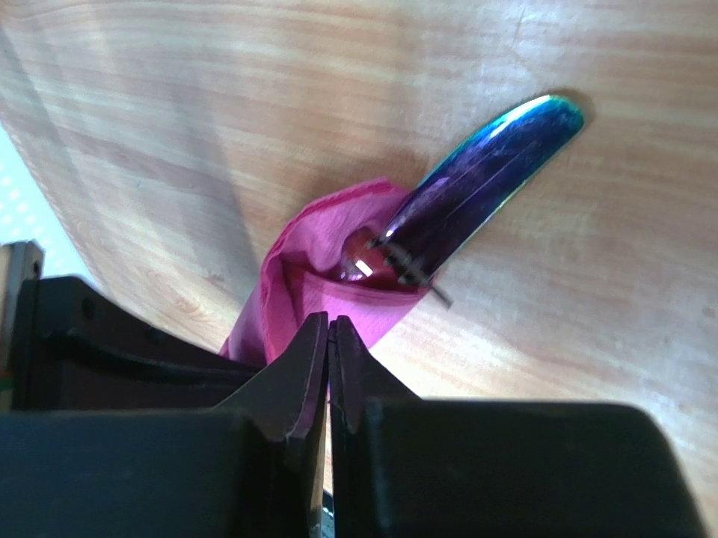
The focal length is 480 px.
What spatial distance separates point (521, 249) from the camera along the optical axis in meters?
0.120

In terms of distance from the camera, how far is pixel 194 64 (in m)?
0.150

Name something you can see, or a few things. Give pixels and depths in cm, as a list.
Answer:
- utensil [485, 168]: 10.8 cm

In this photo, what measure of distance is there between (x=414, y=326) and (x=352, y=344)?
0.054m

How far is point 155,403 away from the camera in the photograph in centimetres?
16.8

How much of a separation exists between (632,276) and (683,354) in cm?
2.3

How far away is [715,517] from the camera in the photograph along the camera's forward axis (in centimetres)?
13.7

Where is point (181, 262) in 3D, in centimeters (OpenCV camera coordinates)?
(-9.8, -0.3, 25.9)

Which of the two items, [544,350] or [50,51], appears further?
[50,51]

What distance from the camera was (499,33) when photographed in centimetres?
9.2

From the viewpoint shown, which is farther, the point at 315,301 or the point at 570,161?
the point at 315,301

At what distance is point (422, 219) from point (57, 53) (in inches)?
7.20

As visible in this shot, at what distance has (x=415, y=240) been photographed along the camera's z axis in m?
0.131

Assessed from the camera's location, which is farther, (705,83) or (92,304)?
(92,304)

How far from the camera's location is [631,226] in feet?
0.330

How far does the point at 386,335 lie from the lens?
179 mm

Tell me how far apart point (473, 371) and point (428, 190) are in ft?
0.231

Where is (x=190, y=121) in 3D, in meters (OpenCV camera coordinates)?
(-0.061, -0.054, 0.171)
